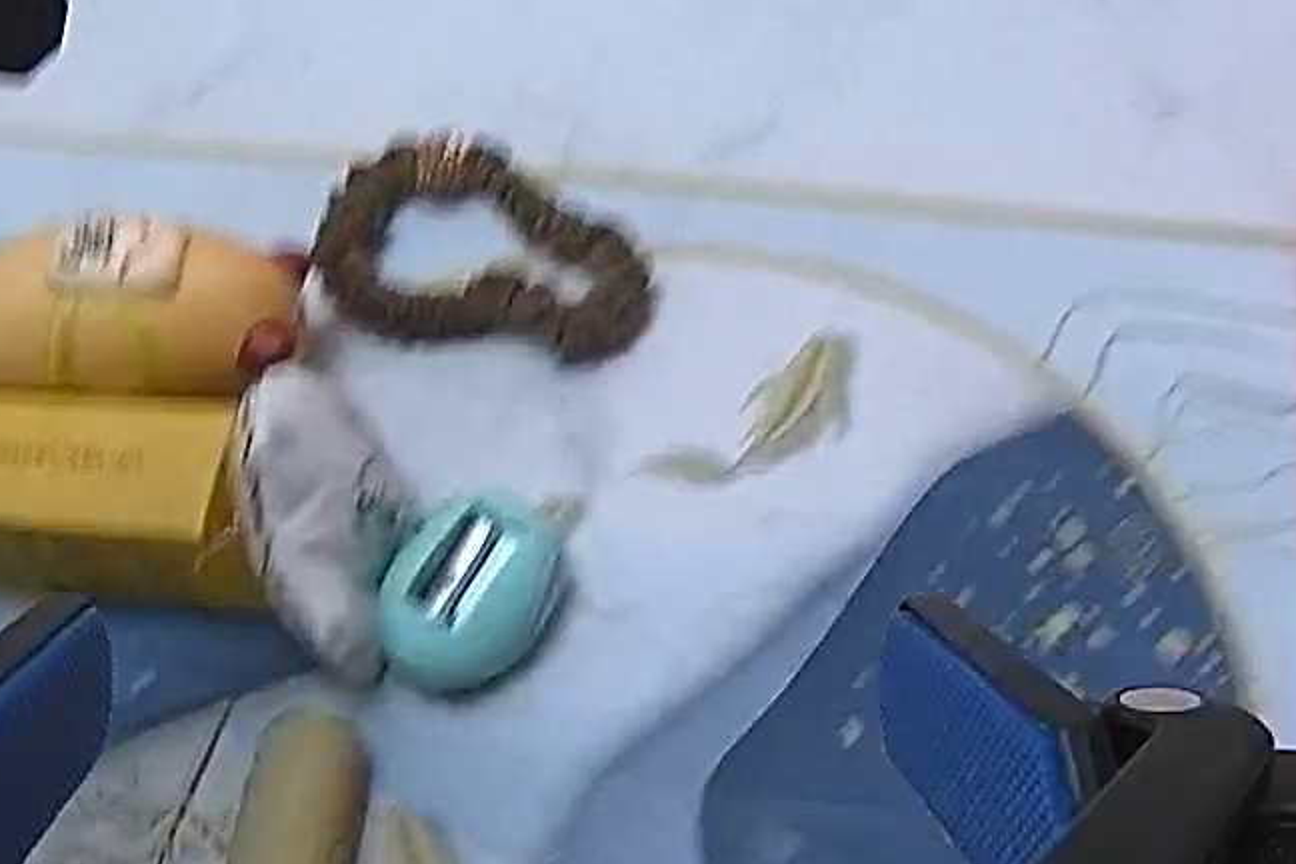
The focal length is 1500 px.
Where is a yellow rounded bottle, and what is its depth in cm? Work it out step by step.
Position in the image: (111, 307)
Edges: (129, 396), (136, 214)
Size in the image = √((136 − 129)² + (396 − 214)²) = 182 px
Physical size ≈ 3.8 cm
Depth = focal length × physical size ÷ size in the image = 1500 × 3.8 ÷ 182 = 31.3 cm
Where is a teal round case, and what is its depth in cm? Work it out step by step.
Position in the image: (475, 567)
Edges: (461, 699), (480, 494)
Size in the image = √((480 − 461)² + (699 − 494)²) = 206 px
Physical size ≈ 3.9 cm
Depth = focal length × physical size ÷ size in the image = 1500 × 3.9 ÷ 206 = 28.4 cm
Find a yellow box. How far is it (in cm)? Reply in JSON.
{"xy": [85, 491], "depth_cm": 28.5}
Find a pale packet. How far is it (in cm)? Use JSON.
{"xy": [311, 507], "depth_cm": 26.6}
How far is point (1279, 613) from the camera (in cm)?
25.6
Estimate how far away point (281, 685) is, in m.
0.287
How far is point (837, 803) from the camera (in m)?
0.251
